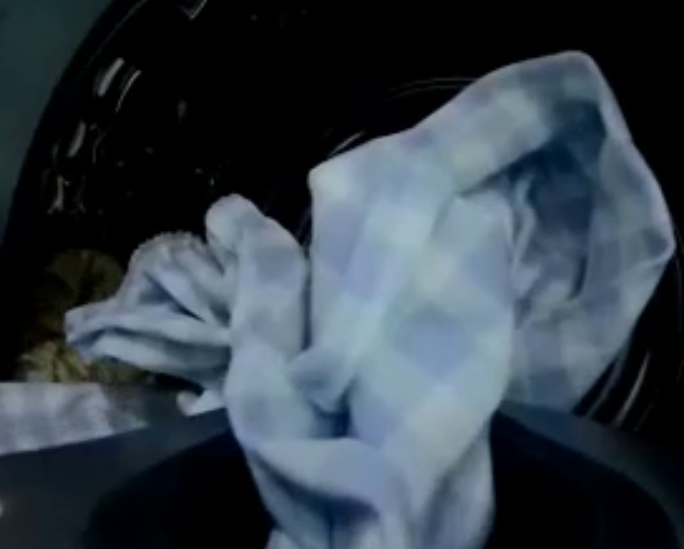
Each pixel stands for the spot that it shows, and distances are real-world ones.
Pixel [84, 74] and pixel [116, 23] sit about 4.6 centimeters from each other.
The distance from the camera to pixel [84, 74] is 23.6 centimeters.
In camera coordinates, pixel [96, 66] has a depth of 23.7 centimeters.
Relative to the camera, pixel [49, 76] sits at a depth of 22.4 centimeters.
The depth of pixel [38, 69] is 21.4 centimeters.
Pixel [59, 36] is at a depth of 20.6 centimeters.
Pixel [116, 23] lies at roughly 22.2 centimeters from the camera.
